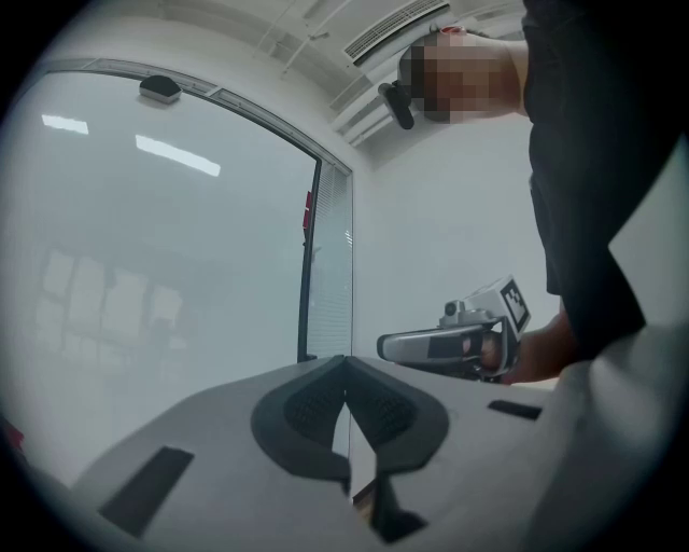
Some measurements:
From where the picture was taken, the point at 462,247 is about 762 mm away.
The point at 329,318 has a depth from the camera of 755 mm.
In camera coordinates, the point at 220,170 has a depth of 254 mm.
